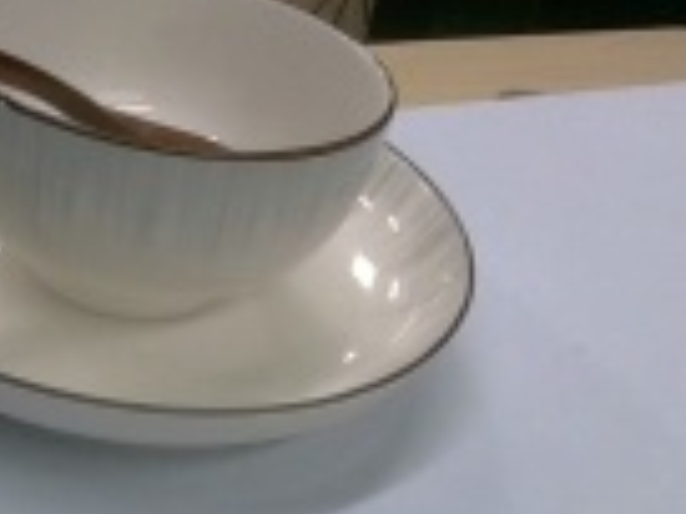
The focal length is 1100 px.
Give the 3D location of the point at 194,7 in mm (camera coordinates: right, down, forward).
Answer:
(-43, -71, 309)

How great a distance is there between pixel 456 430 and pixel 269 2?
12.9 centimetres

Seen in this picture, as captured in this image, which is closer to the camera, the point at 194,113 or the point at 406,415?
the point at 406,415

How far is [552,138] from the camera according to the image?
0.467 meters

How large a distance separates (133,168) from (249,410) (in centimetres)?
5.4

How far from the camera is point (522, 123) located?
0.472 meters

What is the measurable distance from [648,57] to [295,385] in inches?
18.47

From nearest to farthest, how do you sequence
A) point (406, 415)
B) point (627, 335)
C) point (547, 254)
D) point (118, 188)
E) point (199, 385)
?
point (118, 188) < point (199, 385) < point (406, 415) < point (627, 335) < point (547, 254)

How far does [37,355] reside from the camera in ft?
0.833

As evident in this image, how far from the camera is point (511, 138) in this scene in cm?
45.6

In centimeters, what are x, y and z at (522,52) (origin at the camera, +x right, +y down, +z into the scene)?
(9.8, -11.3, 61.9)

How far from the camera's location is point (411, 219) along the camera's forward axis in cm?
32.3

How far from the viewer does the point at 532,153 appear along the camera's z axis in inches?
17.65

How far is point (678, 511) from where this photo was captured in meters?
0.283

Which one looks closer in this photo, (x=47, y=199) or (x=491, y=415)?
(x=47, y=199)

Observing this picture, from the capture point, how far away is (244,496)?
0.245 metres

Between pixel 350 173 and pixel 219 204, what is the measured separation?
35 millimetres

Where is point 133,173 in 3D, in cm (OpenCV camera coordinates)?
(-4.2, -1.7, 21.7)

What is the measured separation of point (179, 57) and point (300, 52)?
35 mm

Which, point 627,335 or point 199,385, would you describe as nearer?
point 199,385

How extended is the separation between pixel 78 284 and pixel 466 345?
0.122 metres

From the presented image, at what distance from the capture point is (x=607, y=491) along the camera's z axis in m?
0.283

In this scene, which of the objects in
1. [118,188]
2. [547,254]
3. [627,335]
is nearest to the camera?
[118,188]
